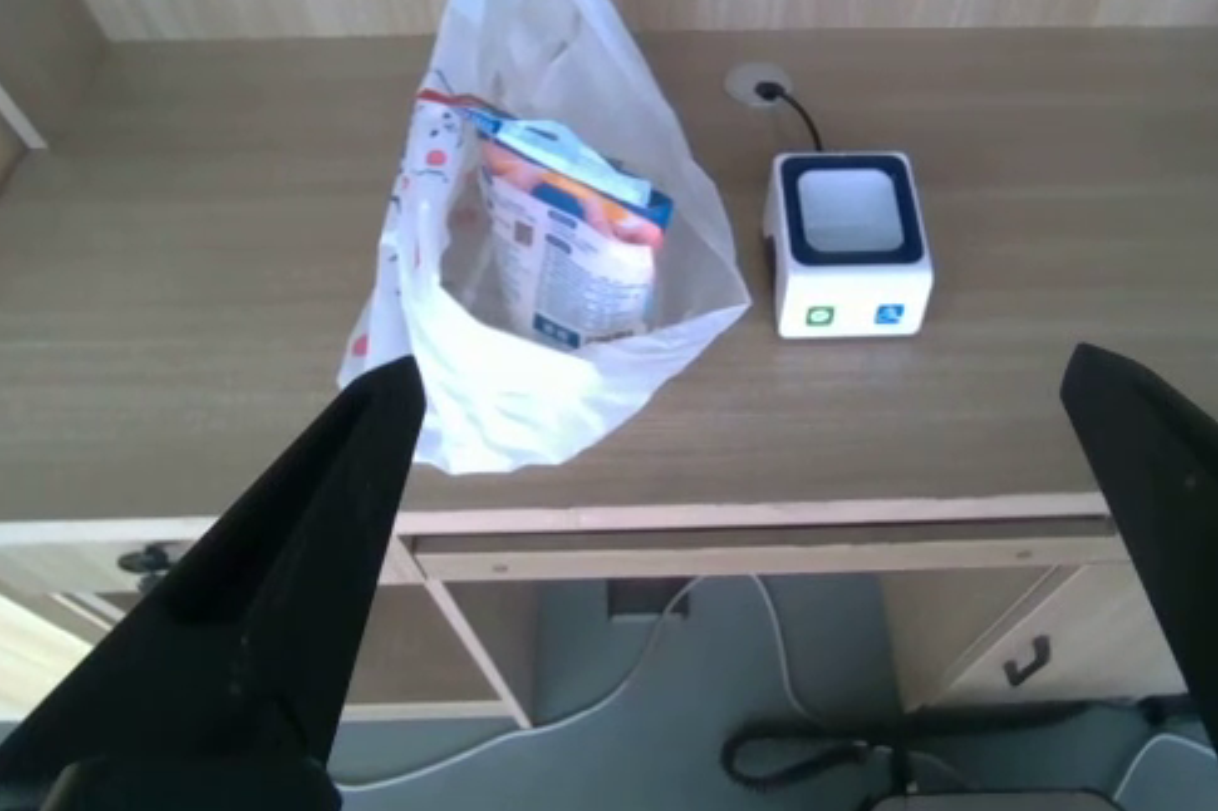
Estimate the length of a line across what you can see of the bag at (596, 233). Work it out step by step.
Physical span ≈ 20.5 cm
Edge pixels: (397, 177), (740, 275)
Span in pixels = √((740 - 397)² + (275 - 177)²) = 357 px
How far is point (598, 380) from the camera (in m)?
0.437
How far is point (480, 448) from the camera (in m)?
0.461
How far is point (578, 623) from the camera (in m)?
1.177
